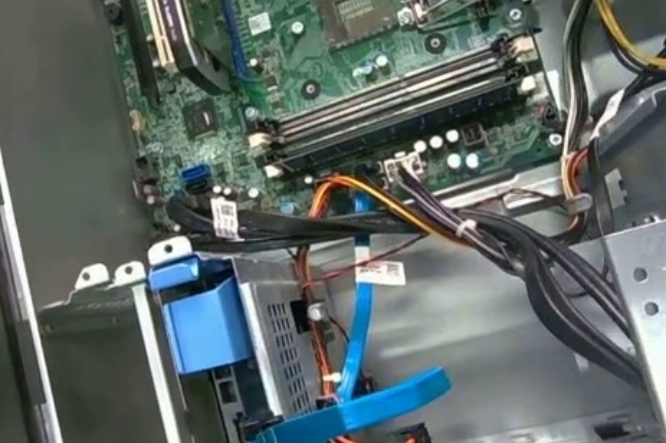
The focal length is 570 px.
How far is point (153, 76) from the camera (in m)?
0.37
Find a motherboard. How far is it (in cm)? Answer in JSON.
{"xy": [299, 45], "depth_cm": 34.4}
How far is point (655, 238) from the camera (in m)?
0.16
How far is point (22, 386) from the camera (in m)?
0.21
